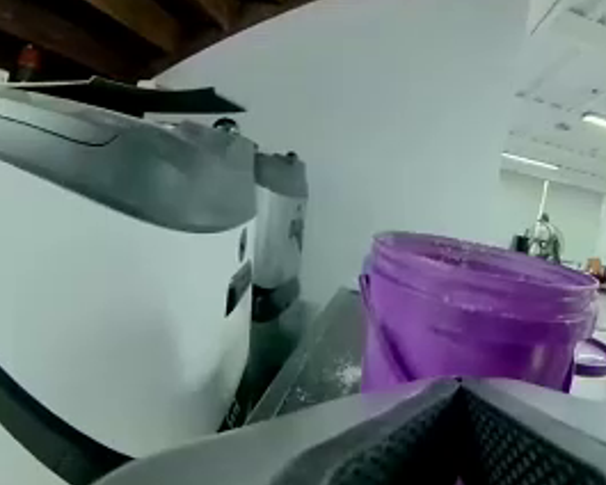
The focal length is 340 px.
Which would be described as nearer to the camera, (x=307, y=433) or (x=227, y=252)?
(x=307, y=433)

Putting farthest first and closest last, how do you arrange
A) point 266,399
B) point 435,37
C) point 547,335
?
point 435,37 > point 266,399 > point 547,335

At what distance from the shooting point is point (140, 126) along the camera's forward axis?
0.405 meters

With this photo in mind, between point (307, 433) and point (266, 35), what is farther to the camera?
point (266, 35)

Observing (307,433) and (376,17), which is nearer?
(307,433)

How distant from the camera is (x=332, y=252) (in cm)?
161.0

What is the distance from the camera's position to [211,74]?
159.6 cm

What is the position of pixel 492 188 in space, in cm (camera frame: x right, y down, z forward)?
(87.0, -25.0, 143.4)

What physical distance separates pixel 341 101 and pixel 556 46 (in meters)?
2.130

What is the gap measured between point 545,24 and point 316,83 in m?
1.624

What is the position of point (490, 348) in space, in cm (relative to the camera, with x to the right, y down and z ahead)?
(8.9, 5.7, 15.3)

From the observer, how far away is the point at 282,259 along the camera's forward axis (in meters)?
1.198

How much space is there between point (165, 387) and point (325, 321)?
0.721ft

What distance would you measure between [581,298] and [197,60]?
5.992ft

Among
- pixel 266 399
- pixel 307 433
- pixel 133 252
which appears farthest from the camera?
pixel 133 252

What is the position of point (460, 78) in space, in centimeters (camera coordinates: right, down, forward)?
(67.2, -75.8, 135.4)

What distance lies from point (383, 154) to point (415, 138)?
0.535 feet

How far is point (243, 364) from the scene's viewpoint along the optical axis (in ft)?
2.211

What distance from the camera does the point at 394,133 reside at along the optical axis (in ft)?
4.782

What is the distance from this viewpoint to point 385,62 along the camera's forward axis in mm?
1408

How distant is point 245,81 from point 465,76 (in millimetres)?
1013

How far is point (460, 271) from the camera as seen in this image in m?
0.159

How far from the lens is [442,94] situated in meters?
1.384
